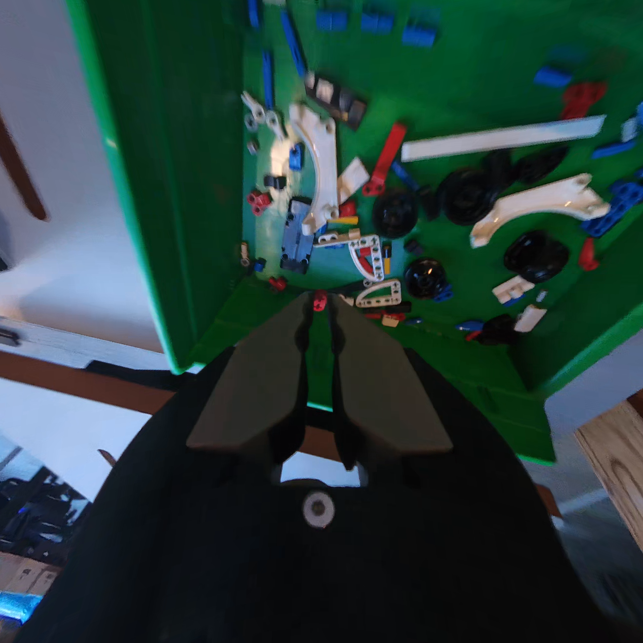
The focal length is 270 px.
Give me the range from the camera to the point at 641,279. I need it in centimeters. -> 16.7 cm
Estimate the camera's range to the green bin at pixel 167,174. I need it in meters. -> 0.124 m
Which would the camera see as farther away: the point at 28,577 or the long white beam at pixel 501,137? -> the point at 28,577
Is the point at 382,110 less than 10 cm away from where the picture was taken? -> no
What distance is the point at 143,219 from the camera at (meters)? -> 0.120 m
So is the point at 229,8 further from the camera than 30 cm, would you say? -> no
